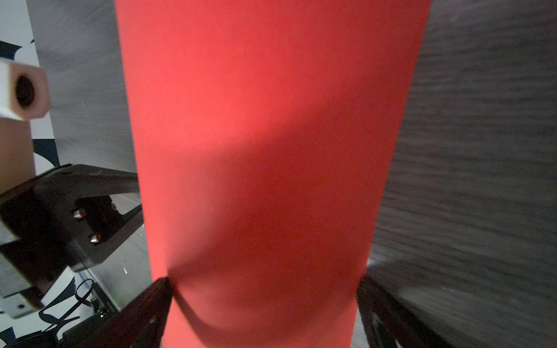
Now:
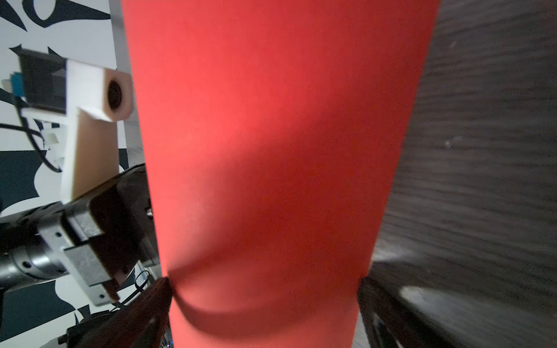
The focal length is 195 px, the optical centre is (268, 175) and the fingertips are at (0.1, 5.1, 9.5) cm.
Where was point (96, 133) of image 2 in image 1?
[4, 133]
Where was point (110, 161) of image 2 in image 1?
[21, 163]
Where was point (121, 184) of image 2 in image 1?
[39, 187]
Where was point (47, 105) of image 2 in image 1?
out of view
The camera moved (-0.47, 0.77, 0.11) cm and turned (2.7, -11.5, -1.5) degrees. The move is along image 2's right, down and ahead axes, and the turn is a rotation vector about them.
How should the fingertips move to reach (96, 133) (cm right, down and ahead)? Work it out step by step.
Match in image 1: (4, 133)
Lens distortion: small
Without the rotation = (4, 133) rotated by (-2.7, 11.5, 1.5) degrees = (94, 145)
Parallax in y = 145 − 133 = 12 px
Pixels from centre = 145 − 175 = -30 px
Depth = (focal length × move down − pixels from centre × move ahead) ÷ parallax = (195 × 0.77 − (-30) × 0.11) ÷ 12 = (150.15 − (-3.3)) ÷ 12 = 153.45 ÷ 12 = 12.8 cm
Right of the camera ≈ -11.3 cm
Down from the camera ≈ -2.6 cm
From the fingertips = (right, down, depth) − fingertips = (-11.3, -2.6, 12.8) − (0.1, 5.1, 9.5) = (-11.4, -7.7, 3.3) cm
Would the fingertips close on that exact spot? no
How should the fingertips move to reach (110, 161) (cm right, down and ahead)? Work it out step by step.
Match in image 1: (21, 163)
Lens distortion: small
Without the rotation = (21, 163) rotated by (-2.7, 11.5, 1.5) degrees = (104, 169)
Parallax in y = 169 − 161 = 8 px, too small to triangulate
Depth ≈ 14.8 cm
Right of the camera = (x − centre x) × depth ÷ focal length = (110 − 268) × 14.8 ÷ 195 = -12.0 cm
Down from the camera = (y − centre y) × depth ÷ focal length = (161 − 175) × 14.8 ÷ 195 = -1.1 cm
From the fingertips = (right, down, depth) − fingertips = (-12.0, -1.1, 14.8) − (0.1, 5.1, 9.5) = (-12.1, -6.2, 5.3) cm
Would the fingertips close on that exact spot? no
